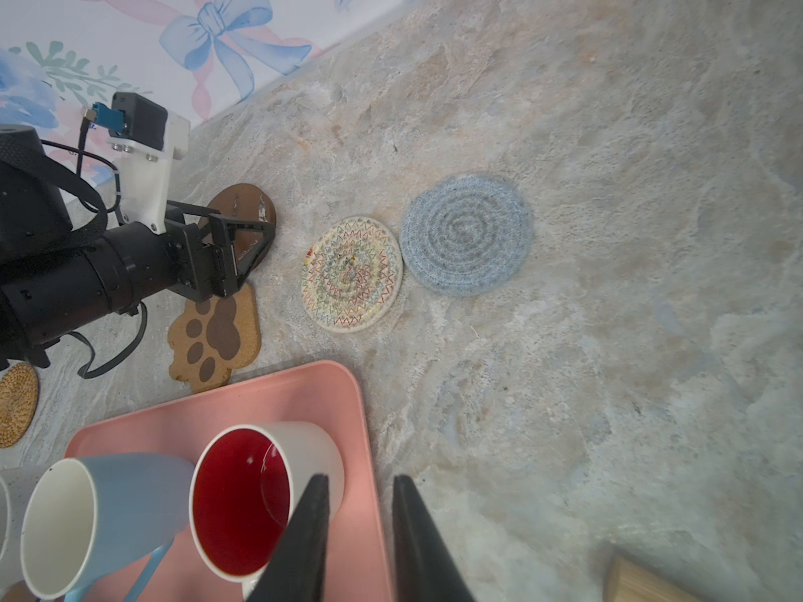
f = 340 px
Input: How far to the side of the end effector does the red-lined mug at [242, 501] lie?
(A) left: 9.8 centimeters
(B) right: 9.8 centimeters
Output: (A) left: 9.8 centimeters
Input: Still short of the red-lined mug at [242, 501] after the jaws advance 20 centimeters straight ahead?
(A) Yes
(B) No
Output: (B) No
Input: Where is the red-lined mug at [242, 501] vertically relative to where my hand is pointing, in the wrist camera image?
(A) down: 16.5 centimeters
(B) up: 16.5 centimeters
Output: (A) down: 16.5 centimeters
